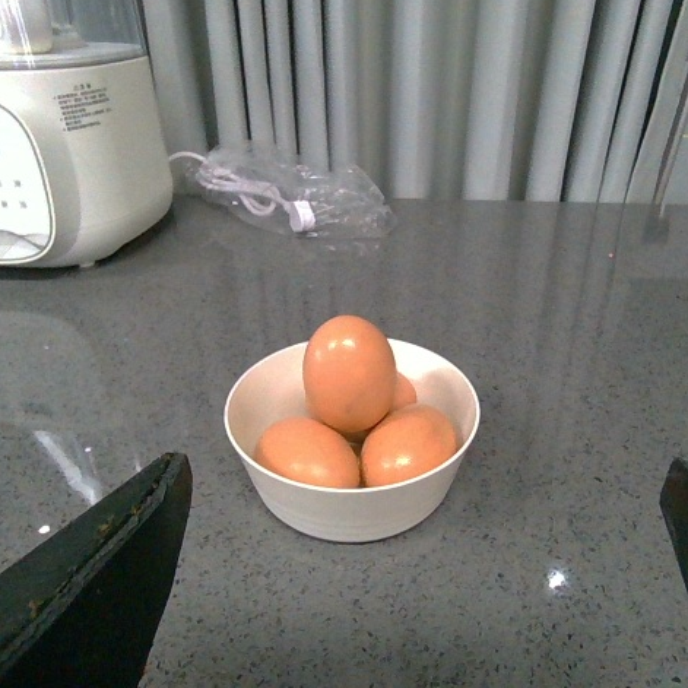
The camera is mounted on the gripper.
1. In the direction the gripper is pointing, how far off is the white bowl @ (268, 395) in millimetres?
173 millimetres in the pointing direction.
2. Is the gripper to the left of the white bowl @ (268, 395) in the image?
no
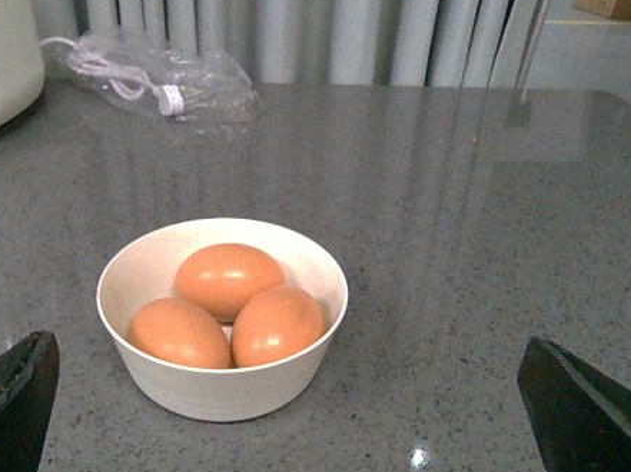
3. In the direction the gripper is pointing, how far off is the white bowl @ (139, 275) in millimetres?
169 millimetres in the pointing direction.
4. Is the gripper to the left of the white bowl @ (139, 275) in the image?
no
